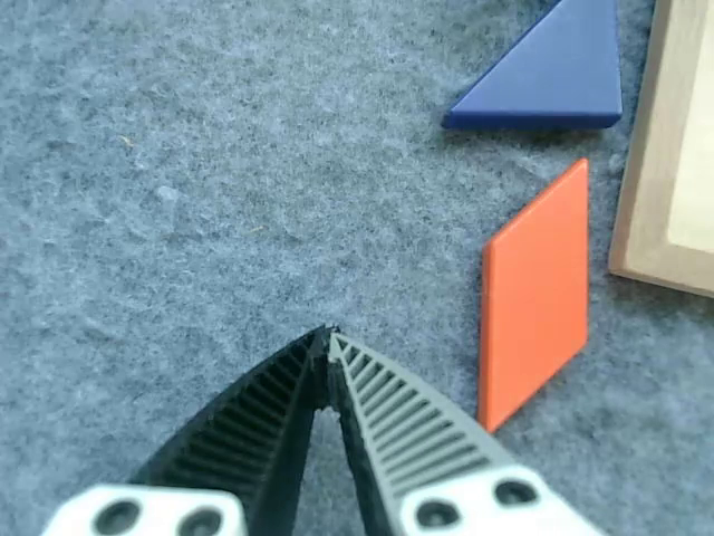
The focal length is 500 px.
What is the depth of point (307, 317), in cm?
13.5
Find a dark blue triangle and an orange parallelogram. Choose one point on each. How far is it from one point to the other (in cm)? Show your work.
Dark blue triangle: at (556, 80), depth ≈ 13.1 cm
Orange parallelogram: at (533, 309), depth ≈ 12.7 cm
Offset across the image ≈ 5.9 cm
Depth offset = 13.1 - 12.7 = 0.4 cm
Total distance = √(offset across the image² + depth offset²) = √(5.9² + 0.4²) = 5.9 cm
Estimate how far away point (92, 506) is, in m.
0.070
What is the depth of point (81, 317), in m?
0.134
